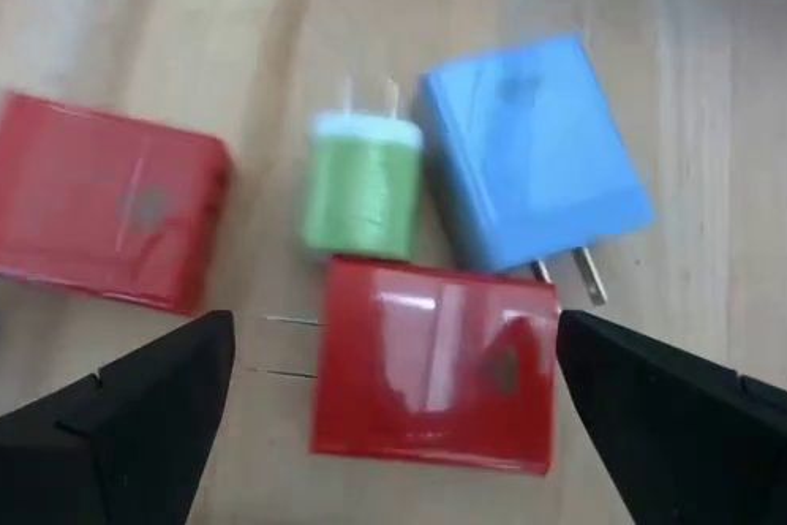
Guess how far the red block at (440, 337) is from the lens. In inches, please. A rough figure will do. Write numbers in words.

Four inches.

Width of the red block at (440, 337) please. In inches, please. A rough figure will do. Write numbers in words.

Two inches.

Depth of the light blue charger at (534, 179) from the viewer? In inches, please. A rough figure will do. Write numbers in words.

Five inches.

